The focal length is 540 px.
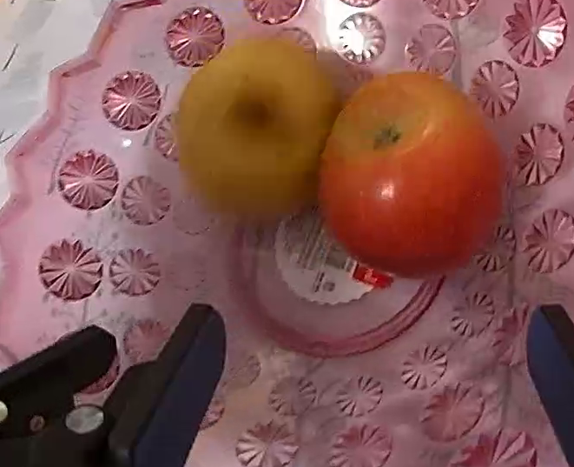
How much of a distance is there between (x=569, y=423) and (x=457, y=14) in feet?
0.576

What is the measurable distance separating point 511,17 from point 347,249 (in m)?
0.111

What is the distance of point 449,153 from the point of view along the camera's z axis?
6.06 inches

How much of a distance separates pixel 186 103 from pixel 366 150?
8.0 cm

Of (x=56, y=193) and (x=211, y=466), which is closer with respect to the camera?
(x=211, y=466)

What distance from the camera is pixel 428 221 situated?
157 millimetres

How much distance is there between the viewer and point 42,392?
0.130 meters

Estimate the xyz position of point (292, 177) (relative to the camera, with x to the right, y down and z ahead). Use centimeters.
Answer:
(0.2, -2.0, 19.0)

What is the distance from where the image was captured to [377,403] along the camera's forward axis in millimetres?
185

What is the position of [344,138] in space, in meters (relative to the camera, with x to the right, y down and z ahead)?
(0.019, -0.032, 0.175)

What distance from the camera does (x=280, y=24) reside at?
0.238m

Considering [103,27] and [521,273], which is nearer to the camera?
[521,273]

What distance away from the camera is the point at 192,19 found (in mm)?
240

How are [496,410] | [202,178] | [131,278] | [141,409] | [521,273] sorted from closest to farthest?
[141,409] < [496,410] < [521,273] < [202,178] < [131,278]

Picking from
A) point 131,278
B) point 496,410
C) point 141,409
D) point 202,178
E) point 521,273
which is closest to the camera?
point 141,409

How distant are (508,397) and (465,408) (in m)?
0.016

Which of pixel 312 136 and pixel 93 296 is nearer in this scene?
pixel 312 136

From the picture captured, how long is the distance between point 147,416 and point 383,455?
0.105 meters

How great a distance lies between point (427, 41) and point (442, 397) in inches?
5.79

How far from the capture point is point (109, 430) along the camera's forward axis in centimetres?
8.2

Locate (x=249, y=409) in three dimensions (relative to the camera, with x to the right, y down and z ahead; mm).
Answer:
(-16, 68, 197)

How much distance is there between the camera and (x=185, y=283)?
0.235 meters

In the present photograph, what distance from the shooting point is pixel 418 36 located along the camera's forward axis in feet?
0.706
